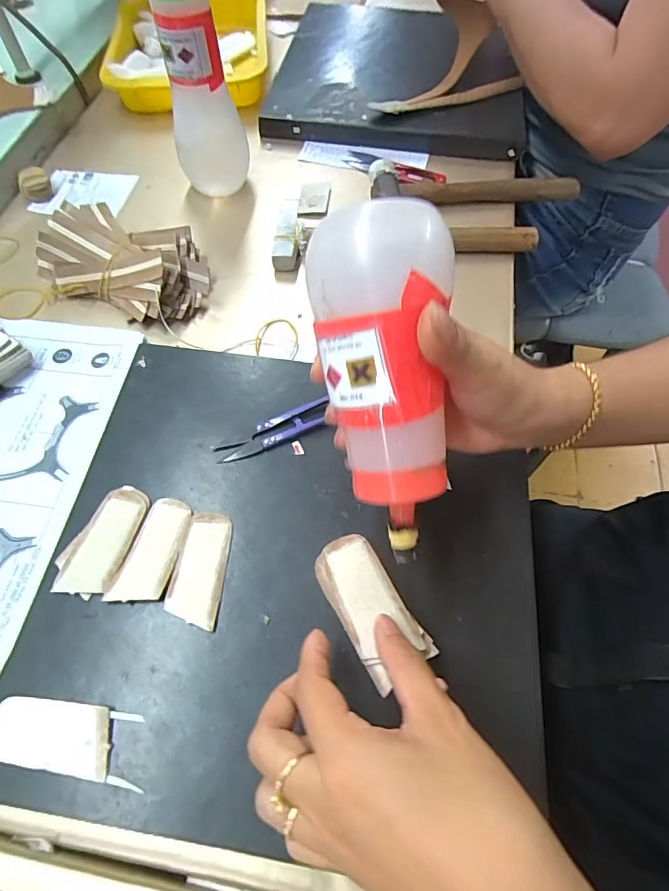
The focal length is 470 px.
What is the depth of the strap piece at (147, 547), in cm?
29.8
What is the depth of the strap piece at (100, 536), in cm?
30.1
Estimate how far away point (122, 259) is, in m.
0.39
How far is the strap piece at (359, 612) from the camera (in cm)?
25.7
